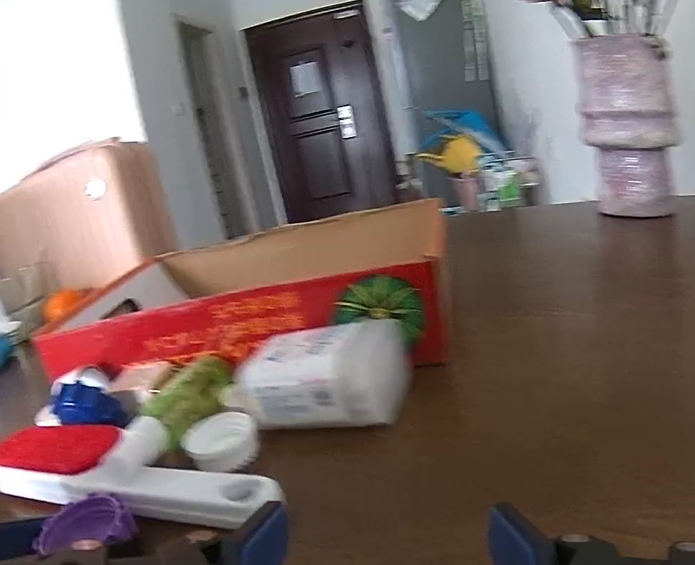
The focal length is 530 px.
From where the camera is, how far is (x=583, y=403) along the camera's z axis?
0.251 m

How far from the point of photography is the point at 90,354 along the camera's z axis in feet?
1.219

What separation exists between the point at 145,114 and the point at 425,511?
3097 millimetres

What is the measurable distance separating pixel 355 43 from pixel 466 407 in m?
4.843

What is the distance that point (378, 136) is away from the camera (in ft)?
15.655

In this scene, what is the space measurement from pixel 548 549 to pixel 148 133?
3.149 metres

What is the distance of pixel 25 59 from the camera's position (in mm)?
2665

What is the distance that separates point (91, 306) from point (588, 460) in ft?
1.444

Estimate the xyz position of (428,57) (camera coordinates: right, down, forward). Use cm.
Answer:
(44.8, -136.7, 294.1)

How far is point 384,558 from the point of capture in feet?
0.597

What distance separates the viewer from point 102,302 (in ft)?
1.582

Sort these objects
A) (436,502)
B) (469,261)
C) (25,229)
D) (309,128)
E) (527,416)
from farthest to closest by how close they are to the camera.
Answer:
(309,128) > (25,229) > (469,261) > (527,416) > (436,502)

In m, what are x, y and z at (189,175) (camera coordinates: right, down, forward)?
(-1.041, -0.736, 3.352)

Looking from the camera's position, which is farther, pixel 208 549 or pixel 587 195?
pixel 587 195

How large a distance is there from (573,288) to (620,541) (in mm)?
279

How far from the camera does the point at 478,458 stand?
0.751ft

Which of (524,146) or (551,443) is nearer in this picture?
(551,443)

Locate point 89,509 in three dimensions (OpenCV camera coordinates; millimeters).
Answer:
(-118, 95, 199)

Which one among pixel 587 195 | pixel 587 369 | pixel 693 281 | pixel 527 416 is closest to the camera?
pixel 527 416

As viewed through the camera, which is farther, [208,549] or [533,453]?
[533,453]

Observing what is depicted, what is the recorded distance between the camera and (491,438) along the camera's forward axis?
0.241m

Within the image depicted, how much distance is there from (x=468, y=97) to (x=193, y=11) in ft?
7.456

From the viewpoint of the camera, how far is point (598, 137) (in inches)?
23.45
